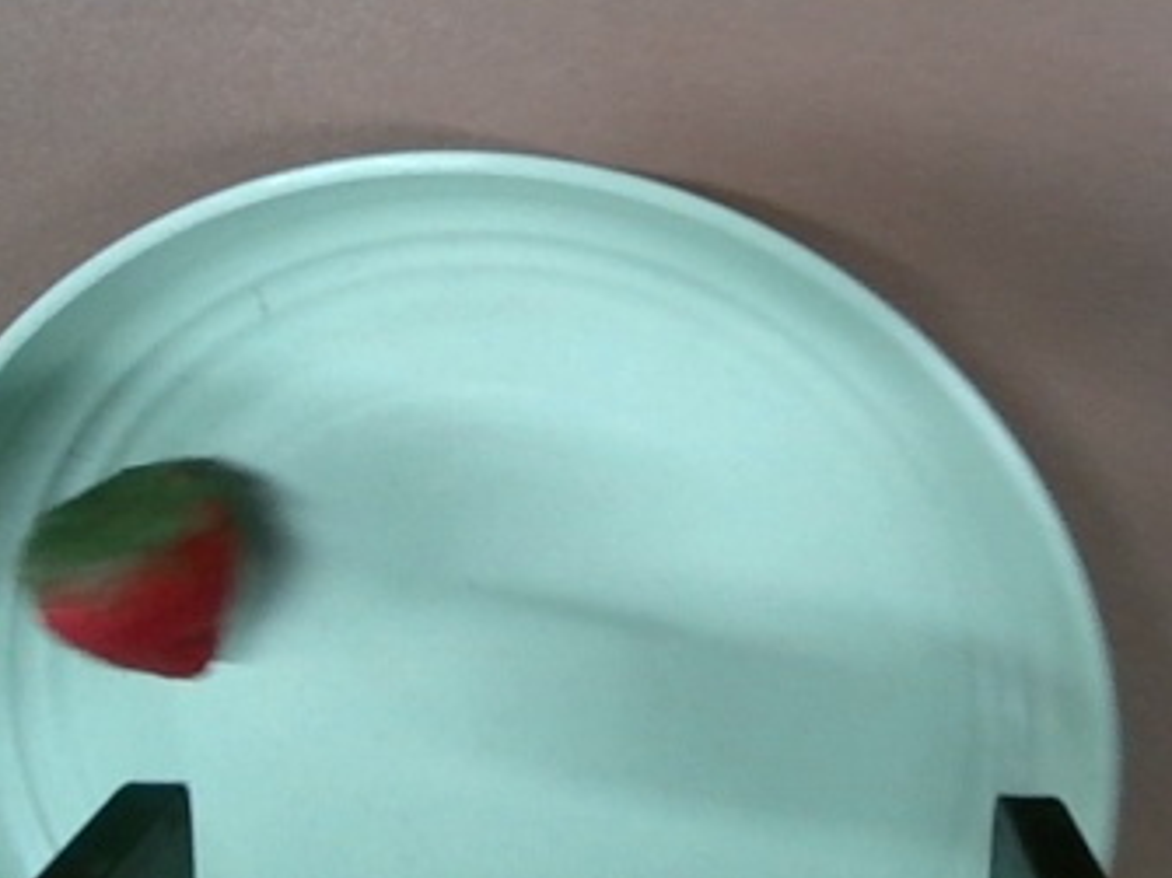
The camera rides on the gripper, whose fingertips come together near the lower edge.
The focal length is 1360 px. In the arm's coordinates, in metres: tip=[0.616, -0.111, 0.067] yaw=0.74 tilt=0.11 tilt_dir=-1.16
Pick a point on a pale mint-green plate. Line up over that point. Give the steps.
Pale mint-green plate: pixel (641, 683)
Where the gripper would land: (632, 649)
Error right in the picture ≈ 0.001 m
Error up in the picture ≈ -0.006 m
Picture right, in the arm's axes = (cos(yaw), sin(yaw)) = (cos(0.74), sin(0.74)) = (0.738, 0.674)
Picture up, in the arm's axes = (-sin(yaw), cos(yaw)) = (-0.674, 0.738)
Move = error right * picture right + error up * picture up = 0.001 * (0.738, 0.674) + (-0.006) * (-0.674, 0.738) = (0.005, -0.004) m
Target = tip + move = (0.616, -0.111) + (0.005, -0.004) = (0.621, -0.115) m
Length of the move = sqrt(0.005^2 + (-0.004)^2) = 0.006 m
Lined up already (within 0.02 m)? 0.006 < 0.02, so yes
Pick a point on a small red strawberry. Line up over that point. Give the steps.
Small red strawberry: pixel (134, 561)
Where the gripper would land: (632, 649)
Error right in the picture ≈ -0.075 m
Error up in the picture ≈ 0.023 m
Picture right, in the arm's axes = (cos(yaw), sin(yaw)) = (cos(0.74), sin(0.74)) = (0.738, 0.674)
Picture up, in the arm's axes = (-sin(yaw), cos(yaw)) = (-0.674, 0.738)
Move = error right * picture right + error up * picture up = -0.075 * (0.738, 0.674) + 0.023 * (-0.674, 0.738) = (-0.071, -0.034) m
Target = tip + move = (0.616, -0.111) + (-0.071, -0.034) = (0.545, -0.145) m
Length of the move = sqrt((-0.071)^2 + (-0.034)^2) = 0.079 m
Lined up already (within 0.02 m)? 0.079 >= 0.02, so no
